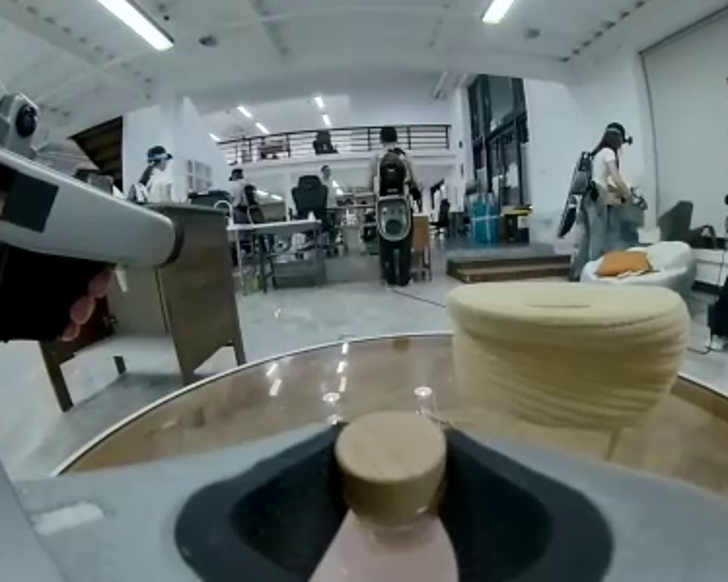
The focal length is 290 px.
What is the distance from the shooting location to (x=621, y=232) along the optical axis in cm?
242.1

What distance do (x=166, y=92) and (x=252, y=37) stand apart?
155.9 cm

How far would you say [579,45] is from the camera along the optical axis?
8.327 feet

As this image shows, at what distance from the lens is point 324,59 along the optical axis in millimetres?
3198

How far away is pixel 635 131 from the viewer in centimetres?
229.1

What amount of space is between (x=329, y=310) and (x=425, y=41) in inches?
139.30

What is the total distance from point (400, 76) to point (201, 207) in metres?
6.12

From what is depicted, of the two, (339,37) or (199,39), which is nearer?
(199,39)

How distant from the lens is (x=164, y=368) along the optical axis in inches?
58.42

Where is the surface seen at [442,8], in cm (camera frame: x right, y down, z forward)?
(78.7, -300.4, 227.7)

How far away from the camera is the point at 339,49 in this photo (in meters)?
3.13

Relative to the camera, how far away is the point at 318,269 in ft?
12.73

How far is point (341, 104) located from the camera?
566.5 centimetres

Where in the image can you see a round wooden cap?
(392, 468)

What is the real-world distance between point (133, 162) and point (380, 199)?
150.61 inches

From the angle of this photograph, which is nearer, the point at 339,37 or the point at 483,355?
the point at 483,355

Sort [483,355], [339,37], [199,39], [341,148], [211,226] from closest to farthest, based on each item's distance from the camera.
[483,355] < [211,226] < [199,39] < [339,37] < [341,148]

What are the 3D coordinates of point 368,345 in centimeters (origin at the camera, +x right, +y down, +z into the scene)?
(0.7, 8.0, 42.5)
